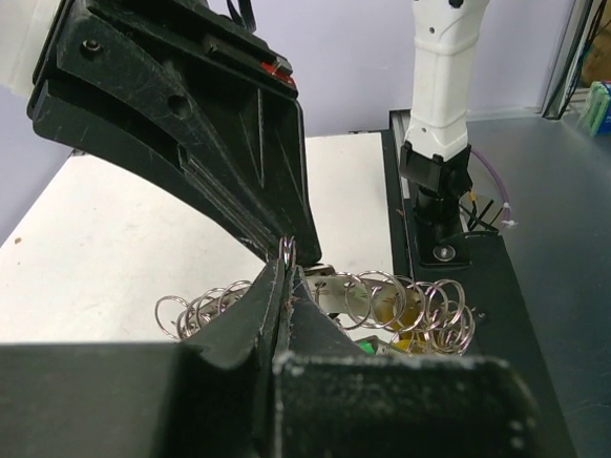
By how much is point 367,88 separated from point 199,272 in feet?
1.59

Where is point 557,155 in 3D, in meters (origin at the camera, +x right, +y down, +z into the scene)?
(0.433, -0.125, 0.708)

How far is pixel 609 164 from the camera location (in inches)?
26.64

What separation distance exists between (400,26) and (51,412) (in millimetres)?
813

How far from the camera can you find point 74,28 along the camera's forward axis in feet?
0.43

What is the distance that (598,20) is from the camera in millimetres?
666

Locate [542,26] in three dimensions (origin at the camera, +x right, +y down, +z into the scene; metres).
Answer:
(0.406, -0.347, 0.704)

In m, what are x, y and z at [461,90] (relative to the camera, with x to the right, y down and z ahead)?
(0.174, -0.154, 0.460)

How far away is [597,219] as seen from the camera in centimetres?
60.5

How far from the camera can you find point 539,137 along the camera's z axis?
747mm

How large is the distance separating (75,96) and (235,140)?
61mm

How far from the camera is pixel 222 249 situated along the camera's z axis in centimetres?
66.2

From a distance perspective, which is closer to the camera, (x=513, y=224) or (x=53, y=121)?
(x=53, y=121)

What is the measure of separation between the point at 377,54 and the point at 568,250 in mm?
466

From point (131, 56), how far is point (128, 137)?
3.3 centimetres

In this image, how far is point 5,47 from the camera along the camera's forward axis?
15.0 cm

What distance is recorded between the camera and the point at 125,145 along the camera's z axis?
16.3 cm

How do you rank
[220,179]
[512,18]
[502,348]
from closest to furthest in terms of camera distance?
[220,179]
[502,348]
[512,18]

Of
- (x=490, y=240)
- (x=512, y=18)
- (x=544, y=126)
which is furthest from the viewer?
(x=544, y=126)

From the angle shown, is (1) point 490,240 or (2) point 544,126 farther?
(2) point 544,126

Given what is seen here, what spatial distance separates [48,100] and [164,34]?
4.8 centimetres

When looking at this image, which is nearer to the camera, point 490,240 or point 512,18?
point 490,240

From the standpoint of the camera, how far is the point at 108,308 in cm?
60.9
